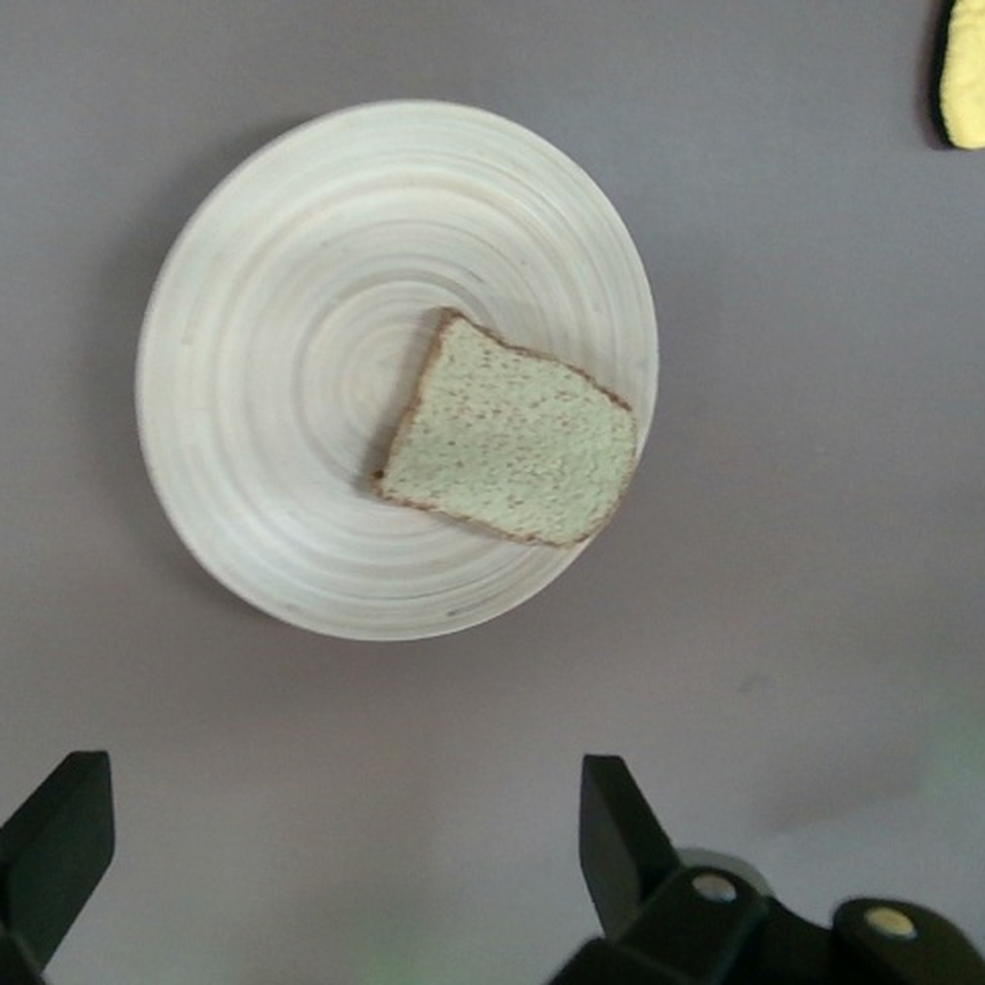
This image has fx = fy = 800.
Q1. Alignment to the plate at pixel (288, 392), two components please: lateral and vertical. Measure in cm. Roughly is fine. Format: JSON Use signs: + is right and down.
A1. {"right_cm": -5, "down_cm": -10}

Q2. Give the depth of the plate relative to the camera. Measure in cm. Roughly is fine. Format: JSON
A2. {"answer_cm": 45}

